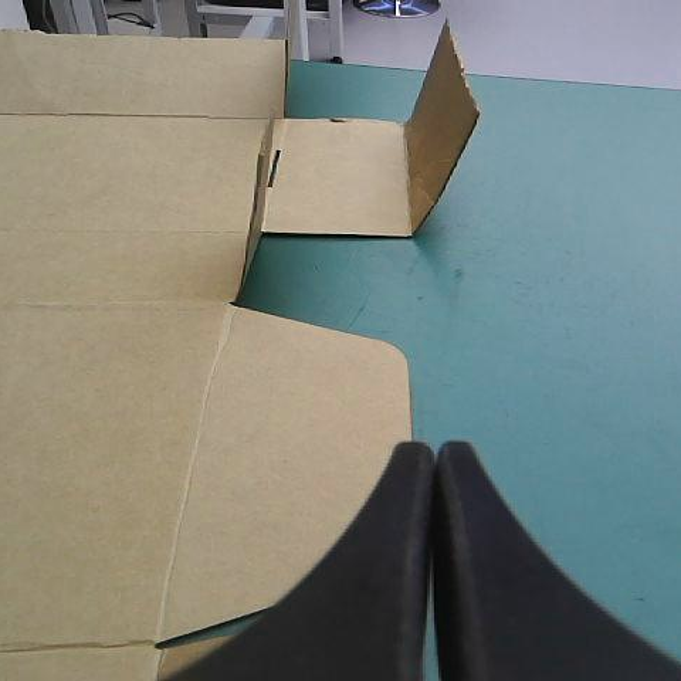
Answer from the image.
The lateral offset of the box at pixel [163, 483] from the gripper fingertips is 11.6 centimeters left.
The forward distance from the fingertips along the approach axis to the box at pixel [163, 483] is 15.8 centimeters.
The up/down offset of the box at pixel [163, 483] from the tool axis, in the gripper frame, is 10.8 centimeters down.
